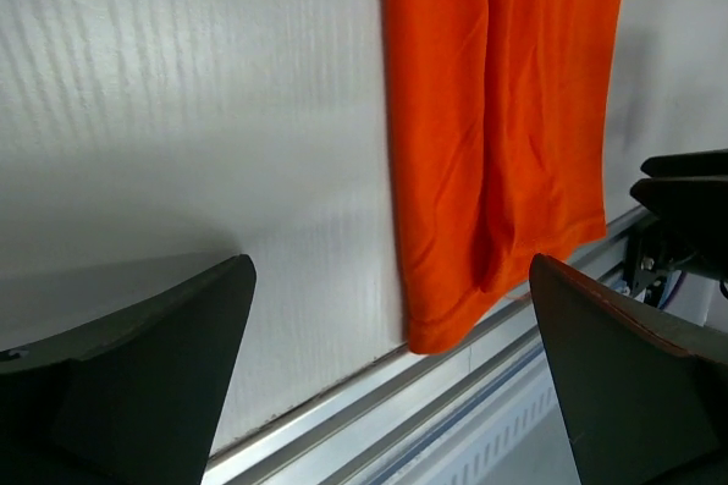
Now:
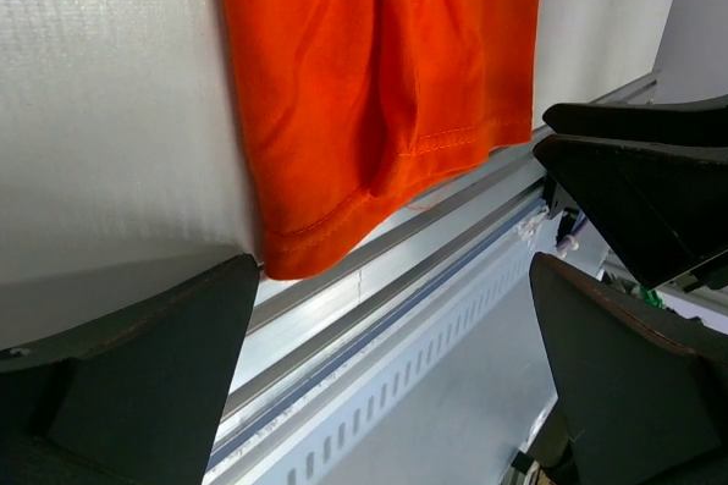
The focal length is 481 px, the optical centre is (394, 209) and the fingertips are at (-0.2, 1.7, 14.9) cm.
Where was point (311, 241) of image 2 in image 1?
[442, 327]
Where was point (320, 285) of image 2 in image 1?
[442, 358]
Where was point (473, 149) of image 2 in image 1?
[557, 251]
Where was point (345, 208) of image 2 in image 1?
[463, 301]
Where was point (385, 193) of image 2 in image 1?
[492, 289]
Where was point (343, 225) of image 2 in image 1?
[463, 314]
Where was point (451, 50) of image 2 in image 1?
[537, 180]
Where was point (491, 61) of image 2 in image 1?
[569, 180]
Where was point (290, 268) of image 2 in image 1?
[428, 346]
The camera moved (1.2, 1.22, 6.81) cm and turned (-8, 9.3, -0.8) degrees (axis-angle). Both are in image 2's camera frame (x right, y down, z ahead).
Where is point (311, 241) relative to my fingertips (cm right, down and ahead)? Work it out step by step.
Same point in image 1: (442, 327)
Lens distortion: small
Without the rotation = (442, 327) rotated by (8, -9.3, 0.8) degrees = (362, 257)
Disparity in x = 362 − 311 = 51 px
Pixels from centre = 362 − 394 = -32 px
Depth = (focal length × move right − pixels from centre × move ahead) ÷ disparity = (481 × 1.2 − (-32) × 6.81) ÷ 51 = (577.2 − (-217.92)) ÷ 51 = 795.12 ÷ 51 = 15.6 cm
Right of the camera = (x − centre x) × depth ÷ focal length = (311 − 394) × 15.6 ÷ 481 = -2.7 cm
Down from the camera = (y − centre y) × depth ÷ focal length = (241 − 209) × 15.6 ÷ 481 = 1.0 cm
From the fingertips = (right, down, depth) − fingertips = (-2.7, 1.0, 15.6) − (-0.2, 1.7, 14.9) = (-2.5, -0.7, 0.7) cm
Would closing now pinch that exact spot? maybe
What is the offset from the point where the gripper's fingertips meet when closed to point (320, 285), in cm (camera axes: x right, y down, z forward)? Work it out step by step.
Same point in image 1: (442, 358)
Lens distortion: small
Without the rotation = (442, 358) rotated by (8, -9.3, 0.8) degrees = (362, 287)
Disparity in x = 362 − 320 = 42 px
Pixels from centre = 362 − 394 = -32 px
Depth = (focal length × move right − pixels from centre × move ahead) ÷ disparity = (481 × 1.2 − (-32) × 6.81) ÷ 42 = (577.2 − (-217.92)) ÷ 42 = 795.12 ÷ 42 = 18.9 cm
Right of the camera = (x − centre x) × depth ÷ focal length = (320 − 394) × 18.9 ÷ 481 = -2.9 cm
Down from the camera = (y − centre y) × depth ÷ focal length = (285 − 209) × 18.9 ÷ 481 = 3.0 cm
From the fingertips = (right, down, depth) − fingertips = (-2.9, 3.0, 18.9) − (-0.2, 1.7, 14.9) = (-2.7, 1.3, 4.0) cm
Would closing now pinch that exact spot? no
